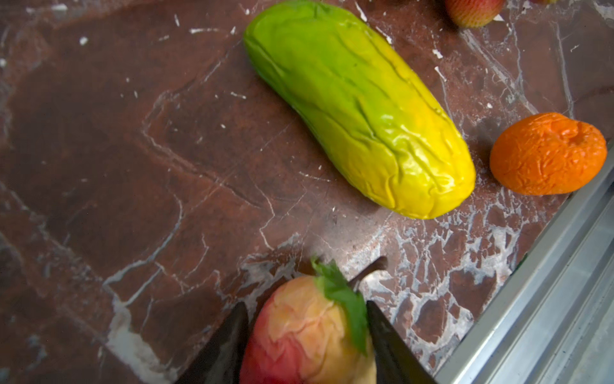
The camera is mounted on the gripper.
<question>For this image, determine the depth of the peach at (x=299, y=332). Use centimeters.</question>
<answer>~7.2cm</answer>
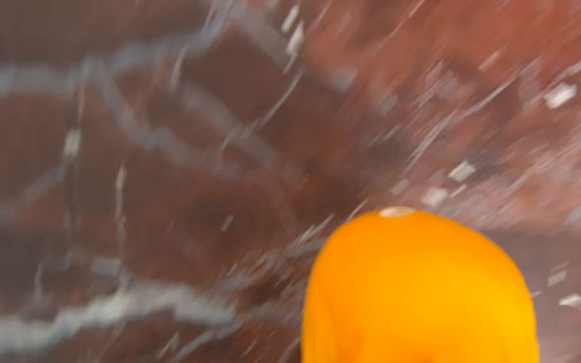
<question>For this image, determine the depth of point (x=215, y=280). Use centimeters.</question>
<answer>~13.5cm</answer>
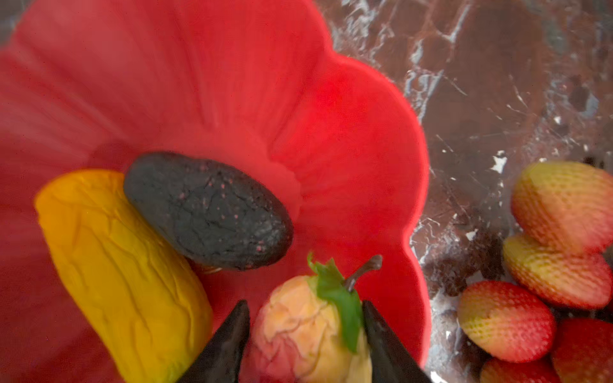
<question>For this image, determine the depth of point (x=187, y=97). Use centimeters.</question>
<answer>~14.1cm</answer>
